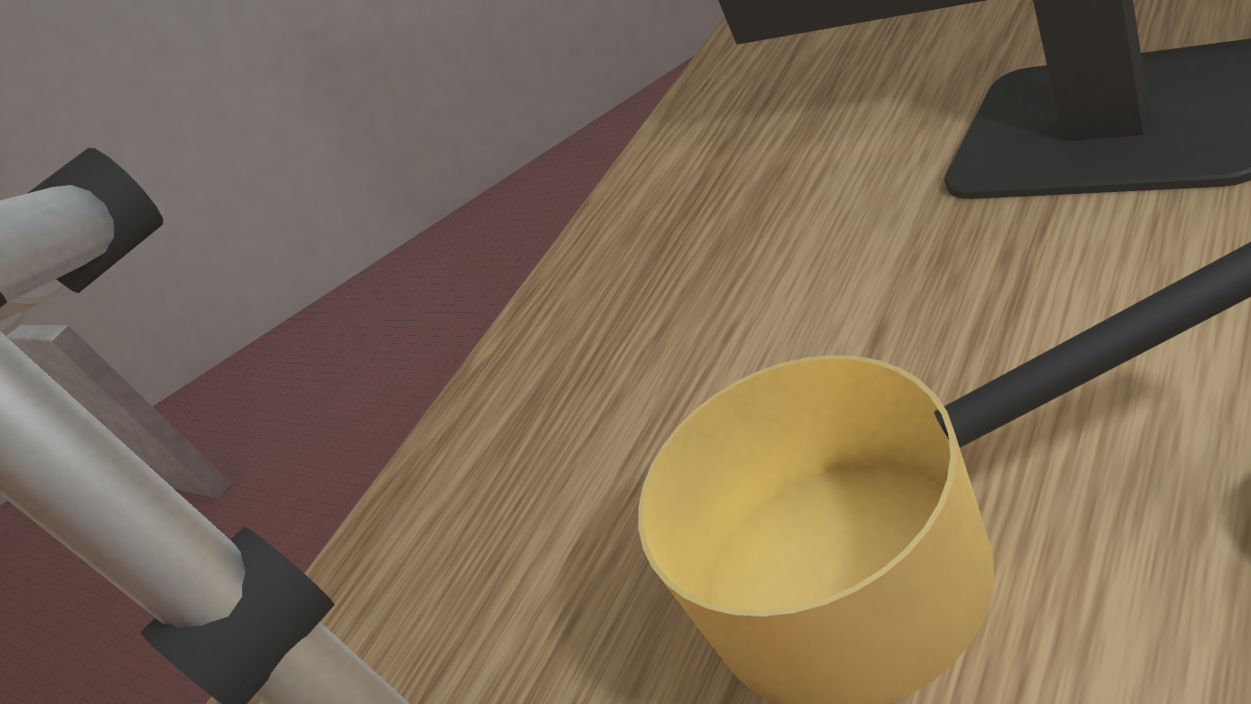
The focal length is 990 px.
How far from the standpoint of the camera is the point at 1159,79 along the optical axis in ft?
2.46

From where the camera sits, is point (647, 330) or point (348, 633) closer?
point (348, 633)

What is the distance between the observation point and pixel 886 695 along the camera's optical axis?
492mm

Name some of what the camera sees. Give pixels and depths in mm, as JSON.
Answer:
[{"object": "pot", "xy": [853, 496], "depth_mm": 597}]

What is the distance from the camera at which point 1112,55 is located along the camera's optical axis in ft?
2.24

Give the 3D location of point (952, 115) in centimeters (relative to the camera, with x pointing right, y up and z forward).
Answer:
(28.4, 20.5, 85.9)

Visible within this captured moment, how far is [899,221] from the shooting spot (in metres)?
0.78

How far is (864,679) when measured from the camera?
0.48m

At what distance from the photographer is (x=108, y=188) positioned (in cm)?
54.8

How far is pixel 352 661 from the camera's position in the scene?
1.597 ft

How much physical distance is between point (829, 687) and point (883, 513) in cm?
12.6

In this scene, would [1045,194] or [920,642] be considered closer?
[920,642]

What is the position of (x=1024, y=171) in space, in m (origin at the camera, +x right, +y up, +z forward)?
(0.300, 0.135, 0.742)

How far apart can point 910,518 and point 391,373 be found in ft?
7.83

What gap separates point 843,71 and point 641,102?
248.5cm

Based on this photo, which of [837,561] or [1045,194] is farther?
[1045,194]

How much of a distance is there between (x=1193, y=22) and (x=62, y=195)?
82.8 centimetres

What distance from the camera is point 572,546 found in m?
0.68
